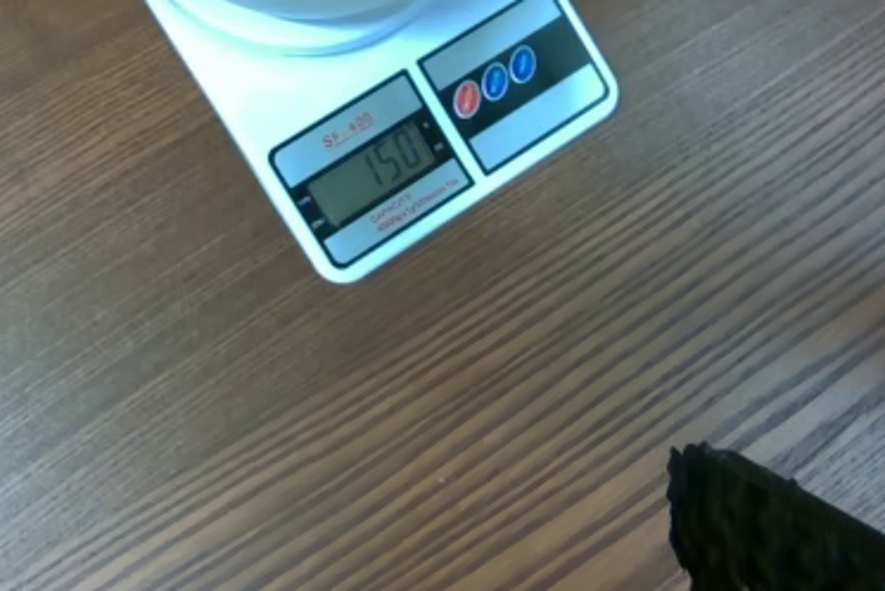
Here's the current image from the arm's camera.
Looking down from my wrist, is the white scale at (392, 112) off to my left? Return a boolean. False
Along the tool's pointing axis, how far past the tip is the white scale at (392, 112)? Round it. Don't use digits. Nine inches.
